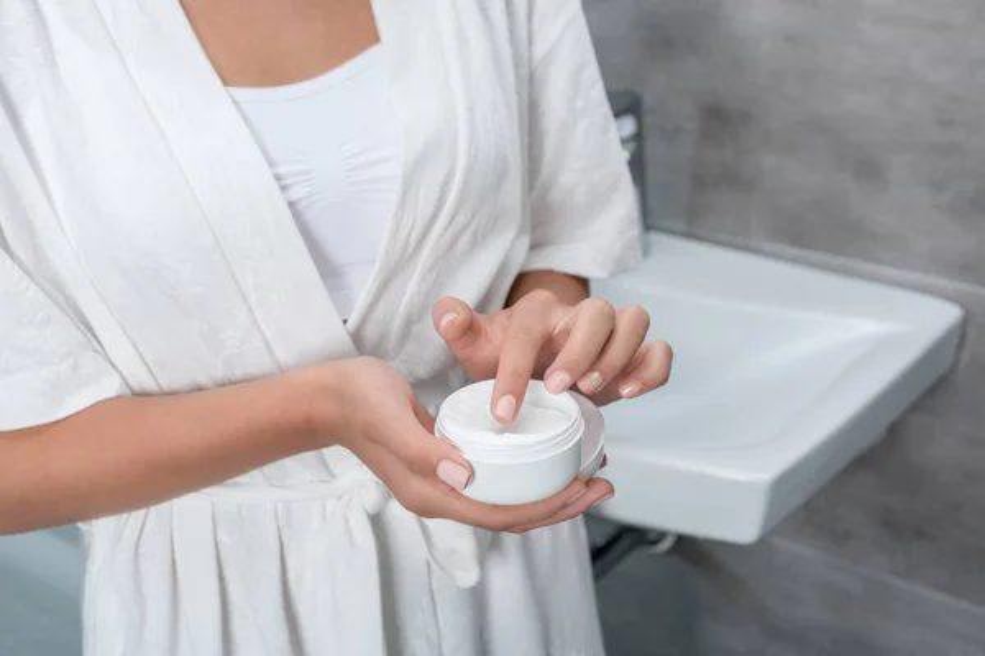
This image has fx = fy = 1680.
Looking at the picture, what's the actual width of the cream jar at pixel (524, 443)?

75 millimetres, roughly.

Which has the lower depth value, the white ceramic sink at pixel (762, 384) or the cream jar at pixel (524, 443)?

It's the cream jar.

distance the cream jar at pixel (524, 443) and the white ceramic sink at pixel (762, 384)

Around 537 millimetres.

